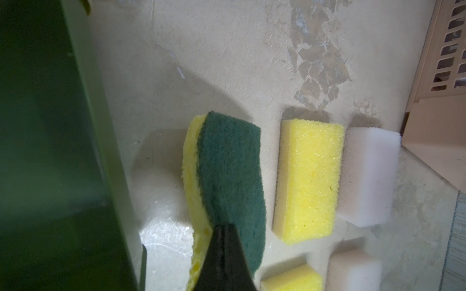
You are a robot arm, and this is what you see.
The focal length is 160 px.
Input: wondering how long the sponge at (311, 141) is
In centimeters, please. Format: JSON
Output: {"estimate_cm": 11.3}
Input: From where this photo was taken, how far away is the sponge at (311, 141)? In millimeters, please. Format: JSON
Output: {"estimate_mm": 159}
